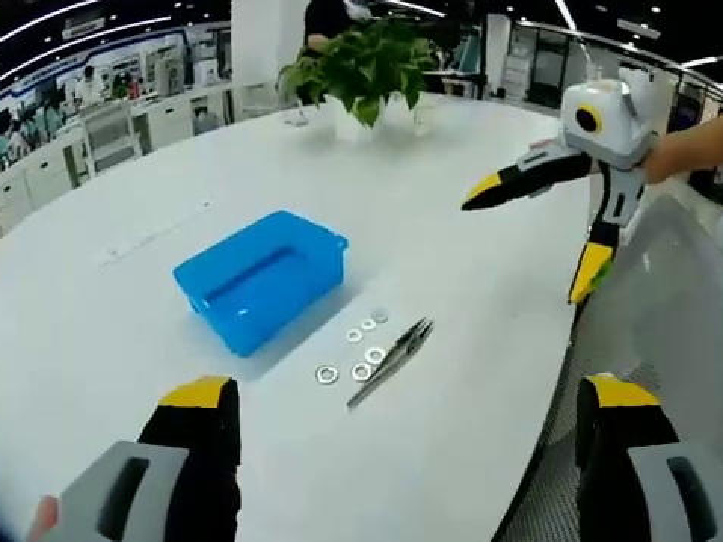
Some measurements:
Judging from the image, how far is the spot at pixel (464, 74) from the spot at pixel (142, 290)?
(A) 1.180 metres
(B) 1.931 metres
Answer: (B) 1.931 metres
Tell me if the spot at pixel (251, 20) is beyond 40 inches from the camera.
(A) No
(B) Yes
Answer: (B) Yes
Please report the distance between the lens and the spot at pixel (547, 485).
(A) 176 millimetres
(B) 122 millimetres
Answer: (A) 176 millimetres
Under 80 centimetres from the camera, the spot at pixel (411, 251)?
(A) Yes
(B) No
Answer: (A) Yes
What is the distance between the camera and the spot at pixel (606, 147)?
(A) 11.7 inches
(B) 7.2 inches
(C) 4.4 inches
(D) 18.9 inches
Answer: (B) 7.2 inches
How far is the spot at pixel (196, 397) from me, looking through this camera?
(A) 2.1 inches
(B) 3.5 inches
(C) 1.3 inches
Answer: (B) 3.5 inches
